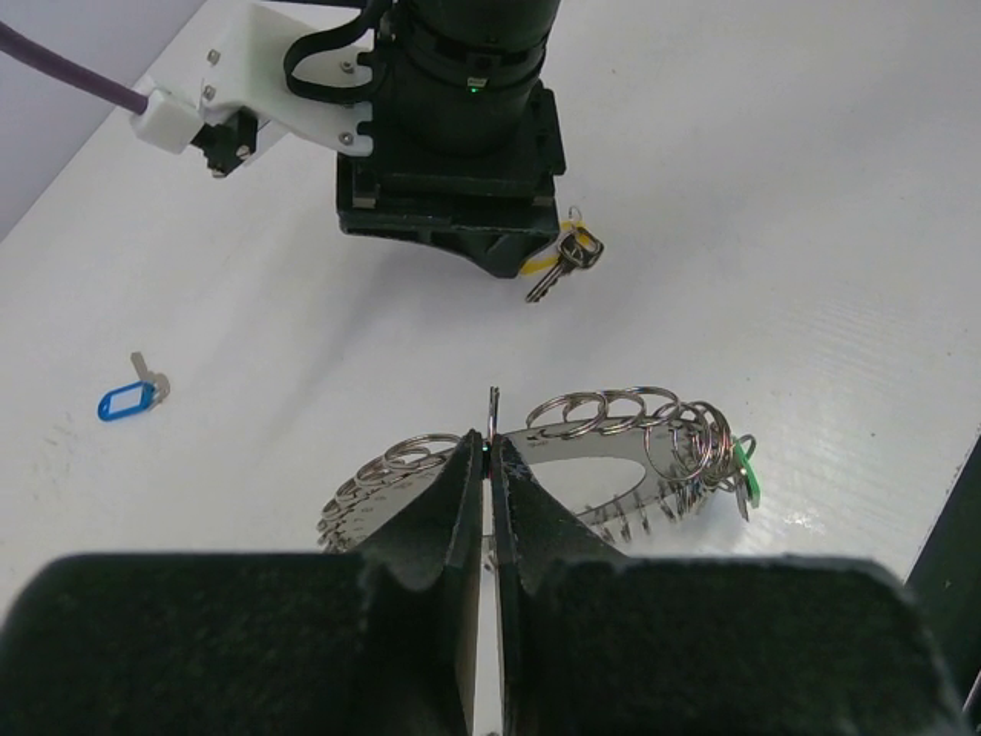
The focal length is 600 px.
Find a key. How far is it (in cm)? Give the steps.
Position in the image: (577, 256)
Edges: (528, 302), (594, 236)
Span in the image = √((594 − 528)² + (302 − 236)²) = 93 px
True span ≈ 5.5 cm
Depth = focal length × true span ÷ span in the image = 600 × 5.5 ÷ 93 = 35.5 cm
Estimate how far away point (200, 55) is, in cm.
54.9
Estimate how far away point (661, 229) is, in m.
0.34
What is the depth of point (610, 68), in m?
0.39
